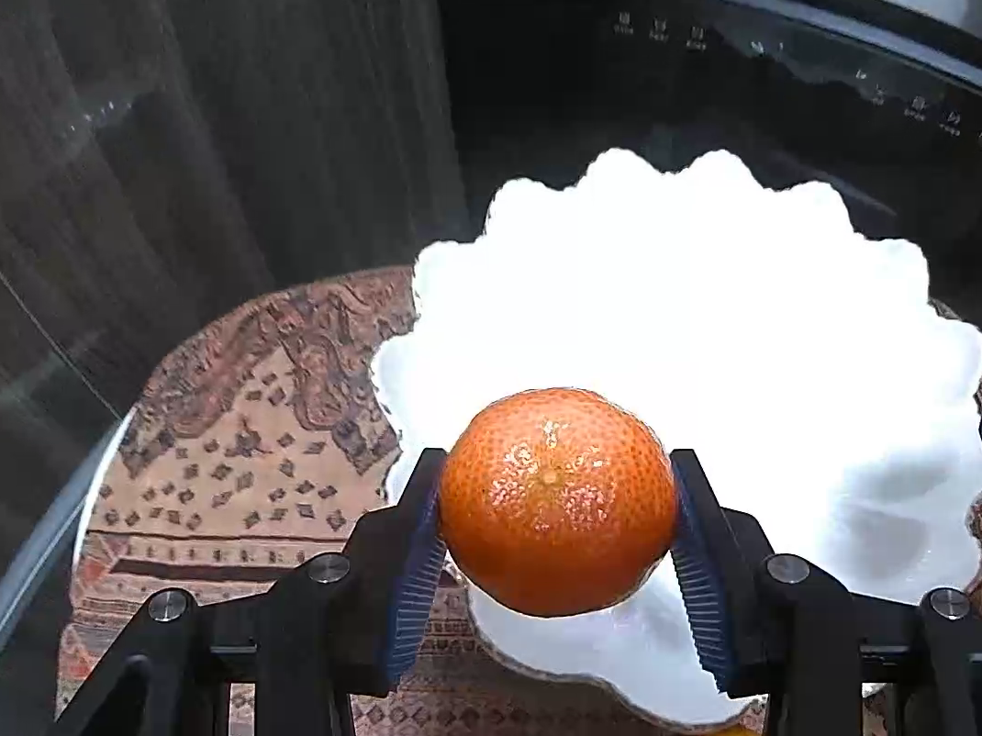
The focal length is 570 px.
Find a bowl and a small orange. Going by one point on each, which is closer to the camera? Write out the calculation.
Bowl: pixel (775, 343), depth ≈ 30.0 cm
Small orange: pixel (555, 488), depth ≈ 8.8 cm
Depths: 8.8 < 30.0
Closer: small orange
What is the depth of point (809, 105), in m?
0.350
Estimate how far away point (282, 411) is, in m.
0.287
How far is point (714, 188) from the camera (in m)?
0.311
